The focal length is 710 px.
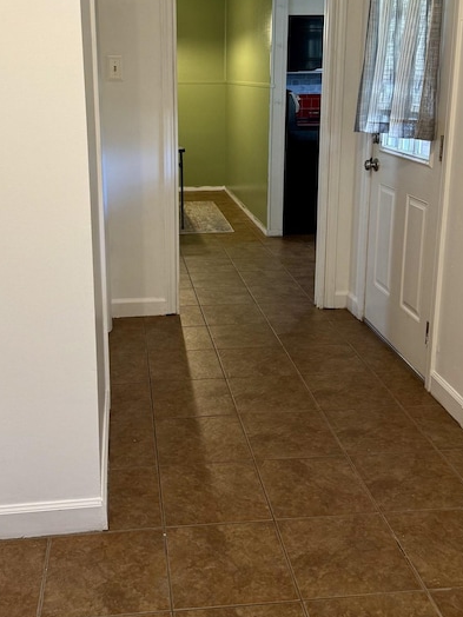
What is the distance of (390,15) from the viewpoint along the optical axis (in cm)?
302

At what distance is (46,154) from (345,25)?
2.29 metres

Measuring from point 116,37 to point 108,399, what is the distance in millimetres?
1789

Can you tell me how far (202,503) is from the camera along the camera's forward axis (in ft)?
7.45

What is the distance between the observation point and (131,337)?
358 cm

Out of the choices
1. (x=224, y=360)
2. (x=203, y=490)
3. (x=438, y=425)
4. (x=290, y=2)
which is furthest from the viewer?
(x=290, y=2)

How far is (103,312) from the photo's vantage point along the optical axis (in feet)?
8.56

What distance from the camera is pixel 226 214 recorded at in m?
6.58

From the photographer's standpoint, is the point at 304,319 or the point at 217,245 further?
the point at 217,245

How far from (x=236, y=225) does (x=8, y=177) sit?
14.5 feet

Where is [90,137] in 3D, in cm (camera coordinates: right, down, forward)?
(-41, -50, 200)

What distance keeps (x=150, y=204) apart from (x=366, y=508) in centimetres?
203

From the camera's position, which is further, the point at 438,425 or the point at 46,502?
the point at 438,425

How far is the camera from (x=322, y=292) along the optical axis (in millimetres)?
4000

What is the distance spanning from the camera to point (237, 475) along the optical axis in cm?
242

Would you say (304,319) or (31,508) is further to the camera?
(304,319)

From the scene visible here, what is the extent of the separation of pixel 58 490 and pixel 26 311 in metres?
0.55

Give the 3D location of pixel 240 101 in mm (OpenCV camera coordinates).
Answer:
(93, -2017, 6767)

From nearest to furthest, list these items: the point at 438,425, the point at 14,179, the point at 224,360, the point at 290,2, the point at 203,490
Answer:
1. the point at 14,179
2. the point at 203,490
3. the point at 438,425
4. the point at 224,360
5. the point at 290,2

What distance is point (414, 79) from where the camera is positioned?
9.21 ft

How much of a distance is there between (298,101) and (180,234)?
1.43m

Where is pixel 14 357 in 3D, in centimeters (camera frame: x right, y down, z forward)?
(-60, 13, 194)

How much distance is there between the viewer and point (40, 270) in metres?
1.86
